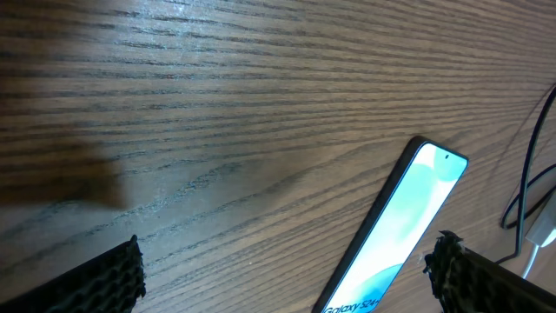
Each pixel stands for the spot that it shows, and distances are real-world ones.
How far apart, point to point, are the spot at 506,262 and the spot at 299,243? 51.5cm
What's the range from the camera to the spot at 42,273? 10.0cm
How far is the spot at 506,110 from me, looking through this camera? 22.7cm
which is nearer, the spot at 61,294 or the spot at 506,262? the spot at 61,294
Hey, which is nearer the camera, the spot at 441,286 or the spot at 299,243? the spot at 441,286
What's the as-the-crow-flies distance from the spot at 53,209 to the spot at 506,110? 29.7cm
